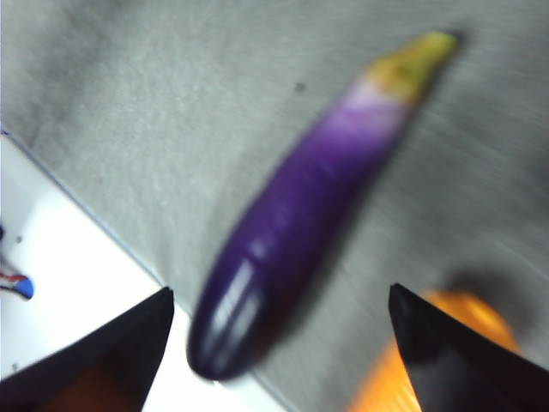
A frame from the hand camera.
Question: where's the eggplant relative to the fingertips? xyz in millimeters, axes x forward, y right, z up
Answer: (67, 9, 25)

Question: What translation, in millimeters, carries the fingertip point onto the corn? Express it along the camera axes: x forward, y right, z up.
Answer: (41, 44, -46)

